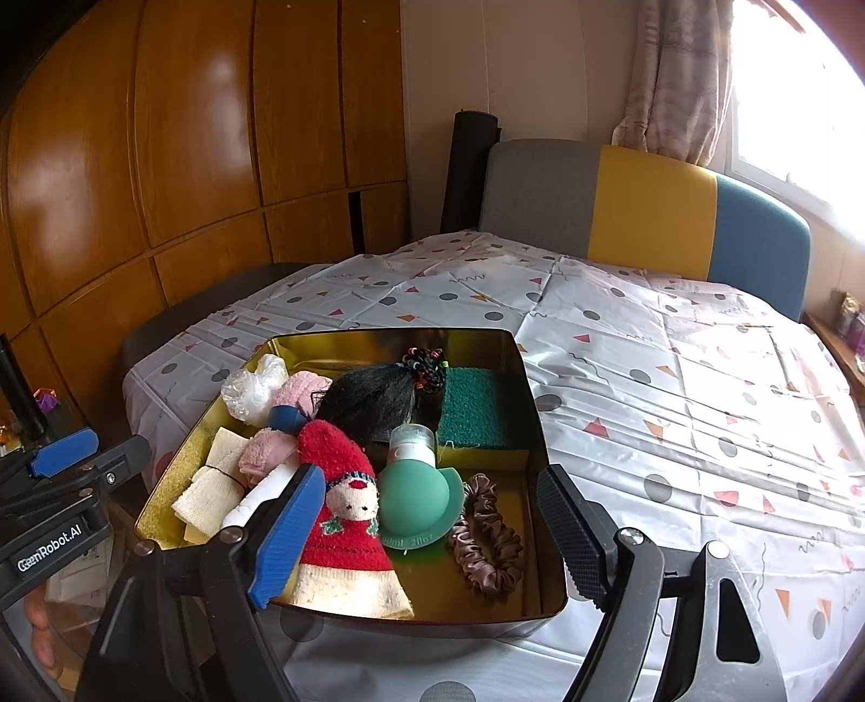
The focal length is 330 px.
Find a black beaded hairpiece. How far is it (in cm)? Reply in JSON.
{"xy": [367, 400], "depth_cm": 24.0}
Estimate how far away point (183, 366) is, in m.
0.414
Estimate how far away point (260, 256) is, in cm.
90.7
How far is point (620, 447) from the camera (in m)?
0.263
